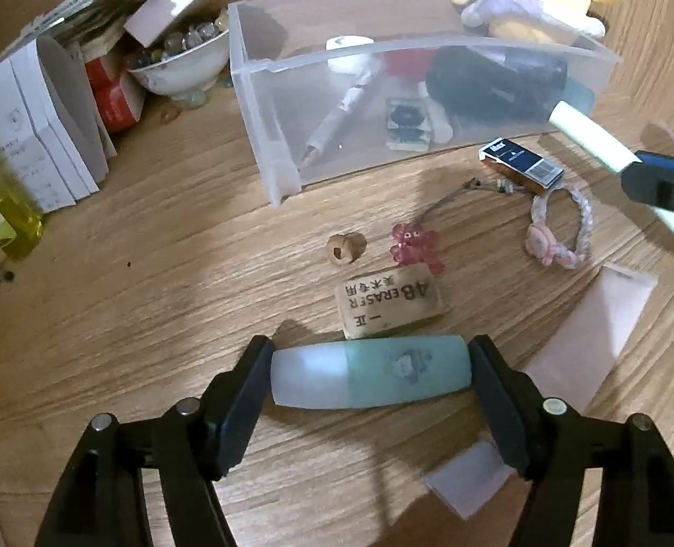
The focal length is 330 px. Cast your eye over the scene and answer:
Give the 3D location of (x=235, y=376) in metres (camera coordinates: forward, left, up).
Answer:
(0.093, 0.031, -0.031)

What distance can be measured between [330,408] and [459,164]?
14.9 centimetres

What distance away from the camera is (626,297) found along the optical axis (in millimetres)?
115

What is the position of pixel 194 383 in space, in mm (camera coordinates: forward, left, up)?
(124, 61, -46)

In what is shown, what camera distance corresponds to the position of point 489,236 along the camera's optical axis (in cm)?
14.7

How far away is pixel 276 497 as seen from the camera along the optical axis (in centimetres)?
9.9

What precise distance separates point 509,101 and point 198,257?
7.61 inches

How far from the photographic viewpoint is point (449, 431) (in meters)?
0.106

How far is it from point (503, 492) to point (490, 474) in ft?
0.033

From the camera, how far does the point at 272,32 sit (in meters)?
0.209

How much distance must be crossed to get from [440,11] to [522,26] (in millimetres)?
80

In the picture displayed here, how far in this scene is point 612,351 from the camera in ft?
0.352

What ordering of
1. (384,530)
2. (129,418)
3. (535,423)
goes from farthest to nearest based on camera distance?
(129,418)
(384,530)
(535,423)

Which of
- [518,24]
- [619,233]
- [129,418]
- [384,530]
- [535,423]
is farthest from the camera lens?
[518,24]

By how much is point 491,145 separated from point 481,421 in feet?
0.510

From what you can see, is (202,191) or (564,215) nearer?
(564,215)

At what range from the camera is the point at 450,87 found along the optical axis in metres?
0.136

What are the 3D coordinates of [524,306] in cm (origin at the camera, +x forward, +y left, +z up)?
(12.7, -8.2, -1.5)

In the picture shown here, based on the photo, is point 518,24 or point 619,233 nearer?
point 619,233

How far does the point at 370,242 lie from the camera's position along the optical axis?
0.496 feet

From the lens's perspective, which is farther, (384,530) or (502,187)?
(502,187)

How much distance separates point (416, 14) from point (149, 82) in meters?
0.242

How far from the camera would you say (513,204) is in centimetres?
15.7
